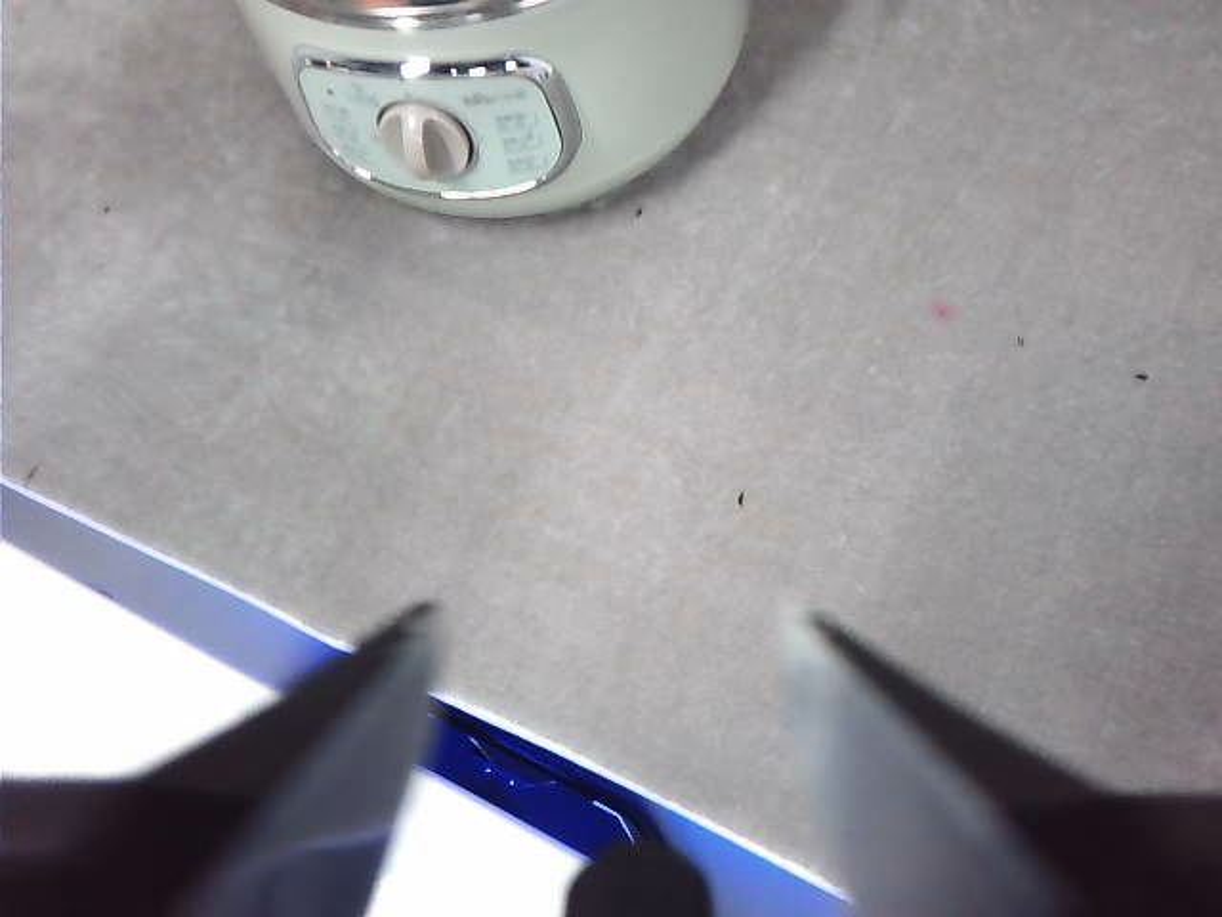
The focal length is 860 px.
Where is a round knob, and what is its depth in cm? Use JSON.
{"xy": [426, 138], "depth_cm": 35.8}
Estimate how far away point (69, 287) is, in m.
0.461
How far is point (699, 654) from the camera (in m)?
0.361
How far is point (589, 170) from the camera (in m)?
0.400
